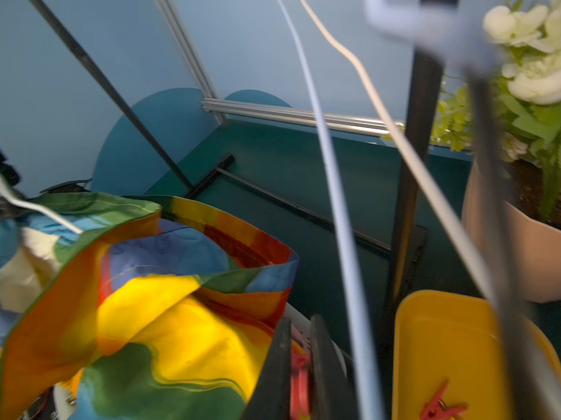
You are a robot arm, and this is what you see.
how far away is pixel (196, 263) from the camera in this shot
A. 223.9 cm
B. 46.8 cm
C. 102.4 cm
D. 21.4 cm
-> D
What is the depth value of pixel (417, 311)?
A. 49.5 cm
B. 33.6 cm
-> B
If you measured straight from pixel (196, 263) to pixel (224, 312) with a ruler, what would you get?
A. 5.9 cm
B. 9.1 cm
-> A
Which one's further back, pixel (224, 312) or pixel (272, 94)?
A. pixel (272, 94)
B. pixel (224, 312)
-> A
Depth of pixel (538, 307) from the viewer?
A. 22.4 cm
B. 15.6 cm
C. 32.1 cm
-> C
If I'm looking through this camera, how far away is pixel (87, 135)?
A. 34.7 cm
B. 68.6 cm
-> B
